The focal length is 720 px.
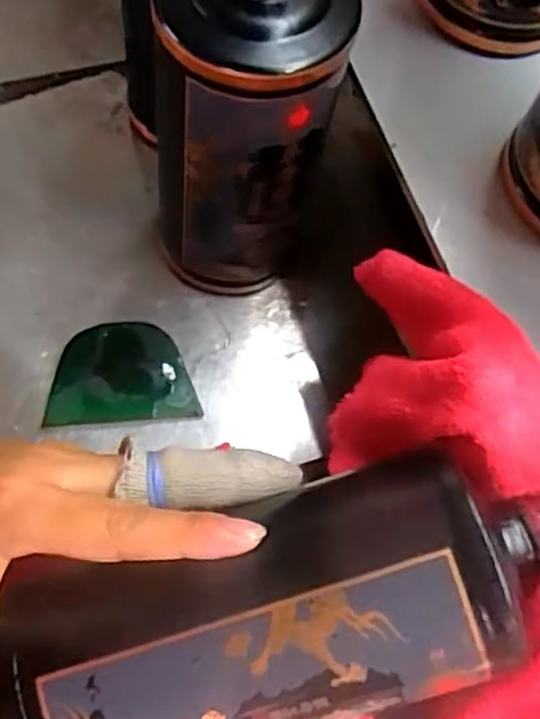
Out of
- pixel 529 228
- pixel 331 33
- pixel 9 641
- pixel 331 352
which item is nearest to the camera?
pixel 9 641

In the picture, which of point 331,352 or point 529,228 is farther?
point 331,352

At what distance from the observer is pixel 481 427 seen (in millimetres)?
249

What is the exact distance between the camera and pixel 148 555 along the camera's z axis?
0.226m

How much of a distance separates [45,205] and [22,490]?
0.244 m

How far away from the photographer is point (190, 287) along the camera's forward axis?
414 millimetres

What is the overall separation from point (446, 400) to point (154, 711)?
144mm

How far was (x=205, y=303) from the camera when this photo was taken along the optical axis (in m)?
0.412

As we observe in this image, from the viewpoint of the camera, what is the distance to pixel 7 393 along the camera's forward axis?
38.0 centimetres

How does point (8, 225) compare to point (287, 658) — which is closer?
point (287, 658)

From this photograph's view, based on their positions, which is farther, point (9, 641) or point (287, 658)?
point (9, 641)

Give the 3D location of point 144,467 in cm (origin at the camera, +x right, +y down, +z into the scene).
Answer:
(-4.4, 3.7, 24.5)

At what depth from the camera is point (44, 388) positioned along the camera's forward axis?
15.10 inches

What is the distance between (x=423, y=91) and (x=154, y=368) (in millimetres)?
193

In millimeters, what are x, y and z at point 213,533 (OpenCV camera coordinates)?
(-18, 55, 225)

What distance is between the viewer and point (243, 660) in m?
0.217

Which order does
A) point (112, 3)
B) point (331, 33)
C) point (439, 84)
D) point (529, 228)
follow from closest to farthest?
point (331, 33) → point (529, 228) → point (439, 84) → point (112, 3)

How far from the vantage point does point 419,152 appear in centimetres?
34.0

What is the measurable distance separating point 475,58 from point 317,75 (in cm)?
11.5

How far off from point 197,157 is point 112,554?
0.572ft

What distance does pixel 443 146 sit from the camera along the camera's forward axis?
0.339 metres

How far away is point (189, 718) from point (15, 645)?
0.066m

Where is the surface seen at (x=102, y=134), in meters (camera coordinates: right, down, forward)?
(-0.106, -0.142, 0.455)
